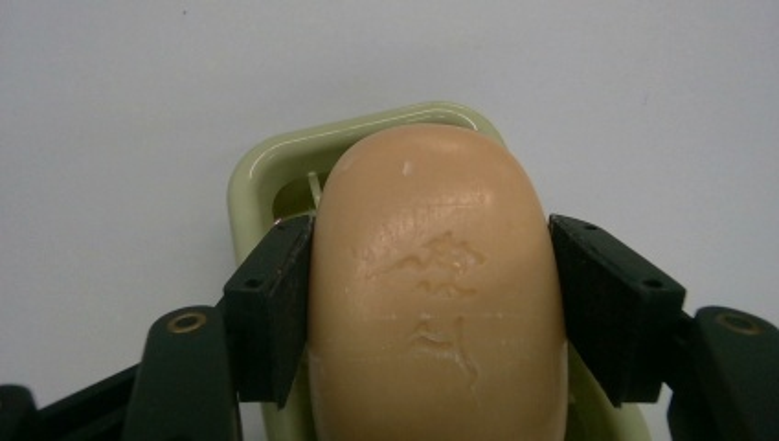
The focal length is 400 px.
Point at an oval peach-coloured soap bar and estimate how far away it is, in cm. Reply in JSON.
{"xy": [436, 333], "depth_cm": 7.4}
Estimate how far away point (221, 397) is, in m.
0.051
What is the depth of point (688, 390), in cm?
6.4
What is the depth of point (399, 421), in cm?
7.1
